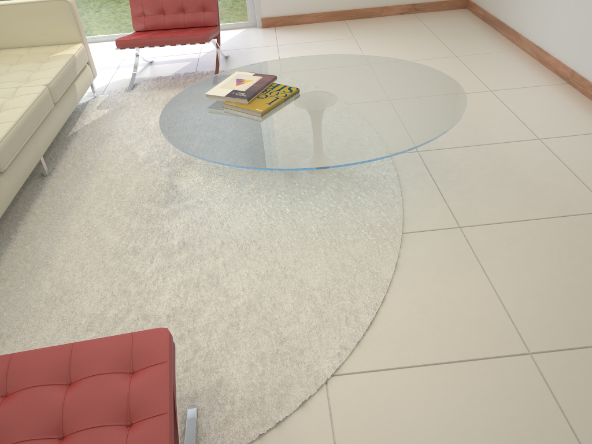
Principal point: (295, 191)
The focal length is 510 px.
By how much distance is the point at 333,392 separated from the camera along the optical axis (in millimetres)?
1665

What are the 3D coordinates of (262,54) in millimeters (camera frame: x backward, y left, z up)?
(-4443, 294, 1191)

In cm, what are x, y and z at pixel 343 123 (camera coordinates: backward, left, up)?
(-236, -22, 32)

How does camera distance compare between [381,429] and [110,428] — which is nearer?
[110,428]

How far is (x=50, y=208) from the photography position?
8.75 feet

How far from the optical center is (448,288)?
6.59 feet

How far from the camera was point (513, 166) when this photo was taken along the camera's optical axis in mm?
2690

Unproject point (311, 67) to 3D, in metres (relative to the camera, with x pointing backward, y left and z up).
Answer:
(-2.97, -0.09, 0.72)

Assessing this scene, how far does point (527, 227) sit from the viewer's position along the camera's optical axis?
228cm

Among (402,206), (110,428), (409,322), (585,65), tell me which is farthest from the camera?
(585,65)

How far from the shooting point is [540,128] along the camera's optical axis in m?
3.01

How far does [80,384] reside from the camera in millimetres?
1315

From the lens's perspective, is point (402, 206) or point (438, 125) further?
point (402, 206)

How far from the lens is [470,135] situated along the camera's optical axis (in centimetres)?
300

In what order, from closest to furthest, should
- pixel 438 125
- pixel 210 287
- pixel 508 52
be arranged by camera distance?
1. pixel 210 287
2. pixel 438 125
3. pixel 508 52

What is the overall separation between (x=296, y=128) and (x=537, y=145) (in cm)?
143

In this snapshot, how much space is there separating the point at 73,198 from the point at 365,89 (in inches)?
65.2

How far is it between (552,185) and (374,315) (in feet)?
4.13

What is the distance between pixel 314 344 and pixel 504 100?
2.30 meters

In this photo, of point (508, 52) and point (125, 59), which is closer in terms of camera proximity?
point (508, 52)

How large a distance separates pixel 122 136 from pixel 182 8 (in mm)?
1350

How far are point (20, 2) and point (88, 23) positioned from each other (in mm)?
1616

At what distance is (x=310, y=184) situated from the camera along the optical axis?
2.68m
